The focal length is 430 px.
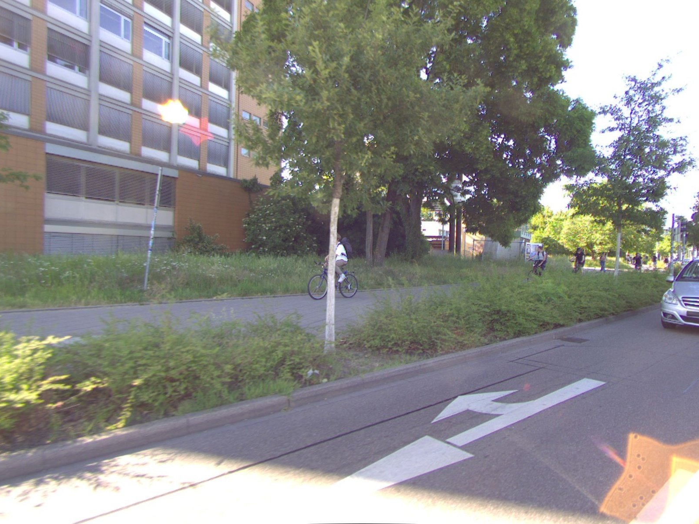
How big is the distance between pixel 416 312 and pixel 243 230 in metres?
20.5

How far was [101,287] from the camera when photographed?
9883 millimetres

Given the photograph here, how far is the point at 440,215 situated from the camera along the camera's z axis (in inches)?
1111

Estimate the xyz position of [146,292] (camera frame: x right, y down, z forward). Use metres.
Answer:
(-4.76, 0.69, 10.34)

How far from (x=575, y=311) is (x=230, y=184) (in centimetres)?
2014

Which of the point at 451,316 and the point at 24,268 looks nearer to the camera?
the point at 451,316

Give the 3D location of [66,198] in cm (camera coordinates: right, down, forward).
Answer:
(-1121, -241, 1755)

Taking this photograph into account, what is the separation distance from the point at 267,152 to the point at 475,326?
175 inches

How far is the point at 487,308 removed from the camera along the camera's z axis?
726cm

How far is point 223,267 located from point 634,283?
1265cm

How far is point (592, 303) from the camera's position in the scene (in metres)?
9.55

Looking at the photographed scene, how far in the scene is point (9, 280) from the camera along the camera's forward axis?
9543 mm

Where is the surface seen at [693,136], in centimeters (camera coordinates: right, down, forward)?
(950, -332, 1163)

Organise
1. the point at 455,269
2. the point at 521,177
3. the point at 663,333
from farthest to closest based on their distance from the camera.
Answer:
1. the point at 521,177
2. the point at 455,269
3. the point at 663,333

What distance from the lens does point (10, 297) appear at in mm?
8771

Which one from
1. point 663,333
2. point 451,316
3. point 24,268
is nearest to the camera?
point 451,316

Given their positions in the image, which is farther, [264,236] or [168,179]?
[264,236]

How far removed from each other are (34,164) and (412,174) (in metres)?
13.8

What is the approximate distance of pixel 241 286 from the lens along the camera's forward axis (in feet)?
37.5

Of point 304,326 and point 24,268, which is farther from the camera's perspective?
point 24,268

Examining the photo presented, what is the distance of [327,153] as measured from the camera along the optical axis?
5.28 m

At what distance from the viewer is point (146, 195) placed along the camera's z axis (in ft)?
67.4

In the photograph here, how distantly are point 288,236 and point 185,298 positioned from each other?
49.0 ft
